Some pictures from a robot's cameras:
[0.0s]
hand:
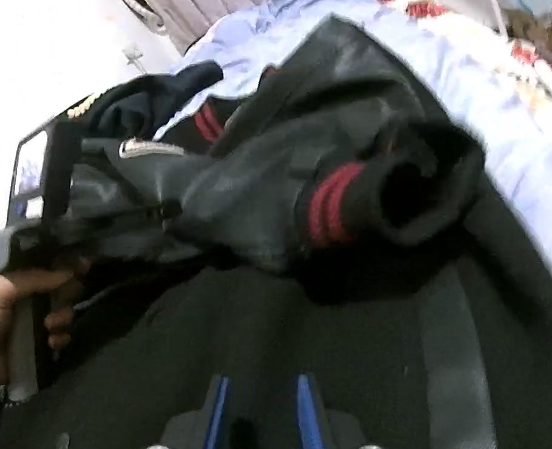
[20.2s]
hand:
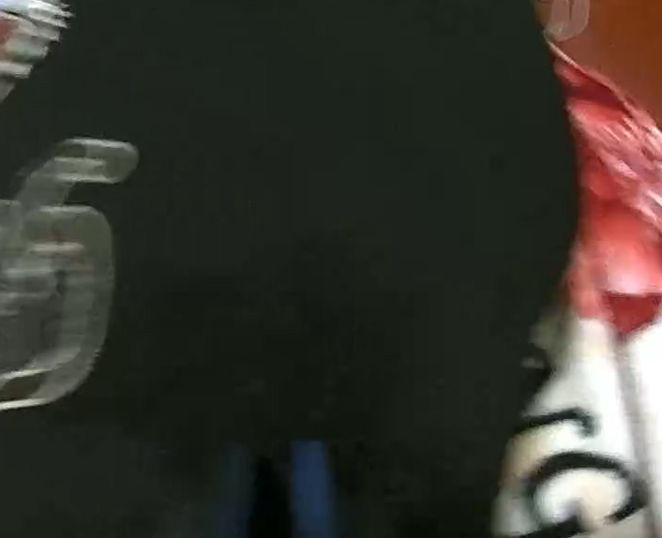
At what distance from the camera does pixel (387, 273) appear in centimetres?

Approximately 15.3 centimeters

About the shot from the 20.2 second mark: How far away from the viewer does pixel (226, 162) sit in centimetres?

Approximately 17.3 centimeters

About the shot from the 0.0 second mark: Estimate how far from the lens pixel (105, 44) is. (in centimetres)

Approximately 133.9 centimeters

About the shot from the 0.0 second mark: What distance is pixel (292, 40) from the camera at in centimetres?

Approximately 91.1 centimeters

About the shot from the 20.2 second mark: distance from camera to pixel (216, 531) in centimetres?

Approximately 8.2 centimeters

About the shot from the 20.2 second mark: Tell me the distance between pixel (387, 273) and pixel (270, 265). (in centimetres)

Approximately 3.2 centimeters

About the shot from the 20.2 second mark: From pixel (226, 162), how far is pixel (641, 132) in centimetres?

Approximately 21.7 centimeters

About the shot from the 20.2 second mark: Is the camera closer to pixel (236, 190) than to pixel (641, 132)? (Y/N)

Y

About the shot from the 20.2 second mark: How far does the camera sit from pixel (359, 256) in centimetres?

Approximately 15.6 centimeters

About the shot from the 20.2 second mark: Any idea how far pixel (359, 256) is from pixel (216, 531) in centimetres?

Approximately 8.9 centimeters

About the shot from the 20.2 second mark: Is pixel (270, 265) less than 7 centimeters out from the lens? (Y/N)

N

